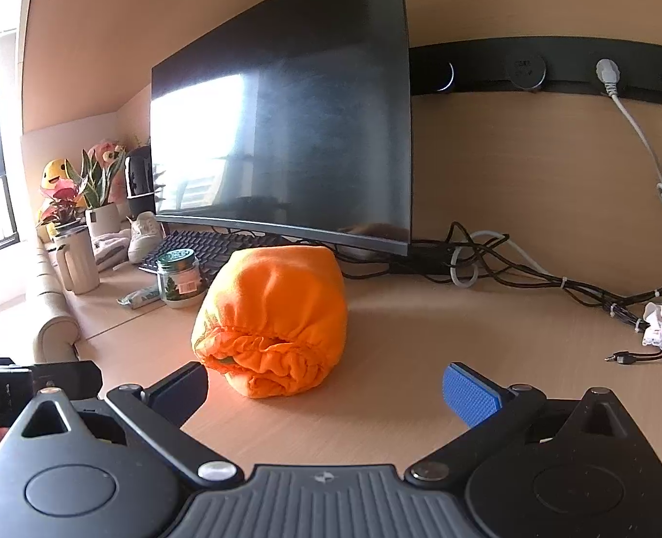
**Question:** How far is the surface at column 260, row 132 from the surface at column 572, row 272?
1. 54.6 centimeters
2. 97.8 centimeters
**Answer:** 1

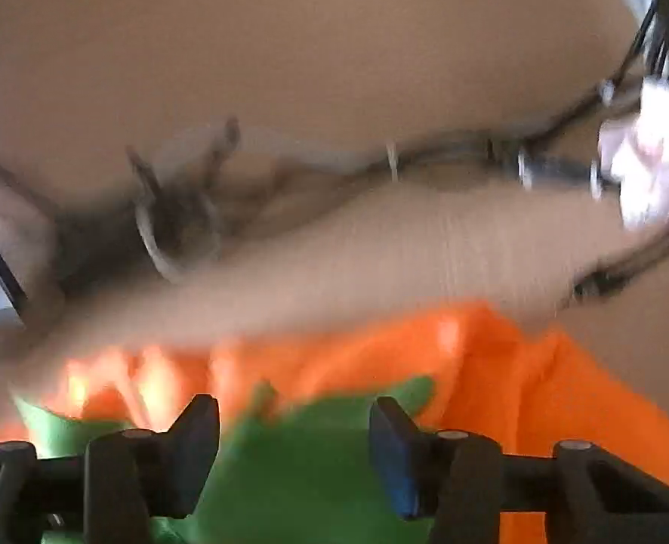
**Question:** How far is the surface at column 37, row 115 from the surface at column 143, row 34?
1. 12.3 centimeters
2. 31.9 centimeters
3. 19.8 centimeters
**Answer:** 1

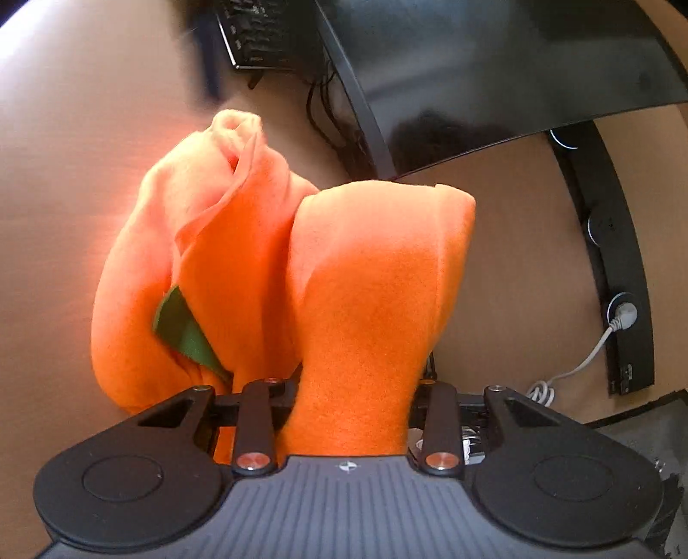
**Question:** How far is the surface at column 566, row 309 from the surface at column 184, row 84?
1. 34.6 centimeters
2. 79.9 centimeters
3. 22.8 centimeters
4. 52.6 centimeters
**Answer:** 4

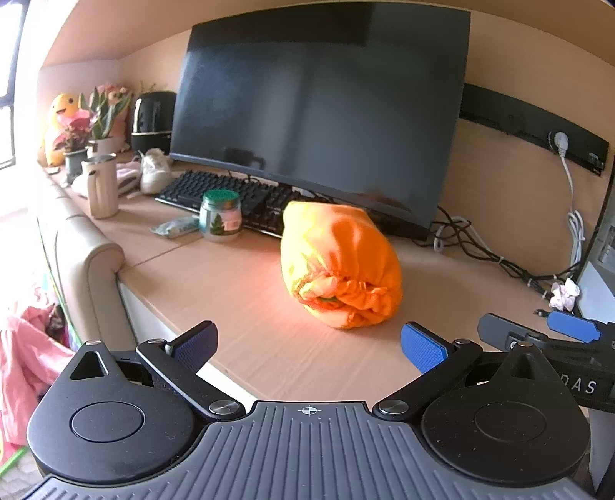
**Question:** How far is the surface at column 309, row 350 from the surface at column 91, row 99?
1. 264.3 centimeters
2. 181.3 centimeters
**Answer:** 2

